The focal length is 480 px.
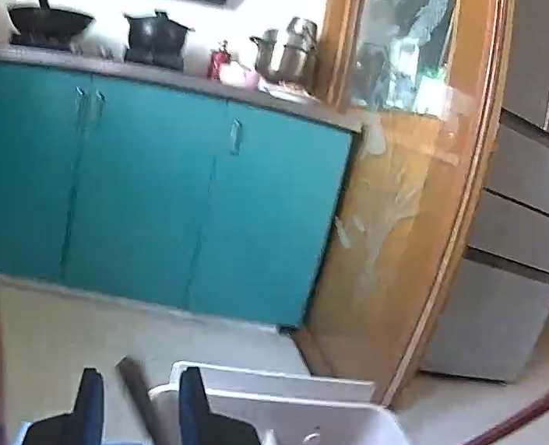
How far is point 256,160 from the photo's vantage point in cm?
157.2

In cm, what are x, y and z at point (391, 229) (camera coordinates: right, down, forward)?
(34.1, 1.4, 135.9)

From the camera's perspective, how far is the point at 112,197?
1489mm

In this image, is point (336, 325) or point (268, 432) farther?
point (336, 325)

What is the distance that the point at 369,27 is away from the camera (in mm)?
1736

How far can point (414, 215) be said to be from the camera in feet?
4.096

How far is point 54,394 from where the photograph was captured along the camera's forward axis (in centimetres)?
104.2

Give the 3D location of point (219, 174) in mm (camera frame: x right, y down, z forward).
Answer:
(-178, -156, 1554)

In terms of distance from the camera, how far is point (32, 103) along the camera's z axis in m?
1.340

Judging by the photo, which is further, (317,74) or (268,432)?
(317,74)

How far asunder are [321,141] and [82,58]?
82.0 centimetres

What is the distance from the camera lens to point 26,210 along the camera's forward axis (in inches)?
56.10

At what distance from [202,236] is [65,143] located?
0.549m

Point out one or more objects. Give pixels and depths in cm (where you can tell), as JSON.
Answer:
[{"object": "dark chopstick", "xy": [141, 413]}, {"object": "red-brown chopstick", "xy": [501, 432]}, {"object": "white slotted basket", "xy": [322, 432], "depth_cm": 25.9}]

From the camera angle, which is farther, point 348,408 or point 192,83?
point 192,83

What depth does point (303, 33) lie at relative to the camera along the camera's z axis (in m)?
1.878

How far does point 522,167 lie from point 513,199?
0.405 ft

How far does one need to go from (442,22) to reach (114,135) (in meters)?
1.065
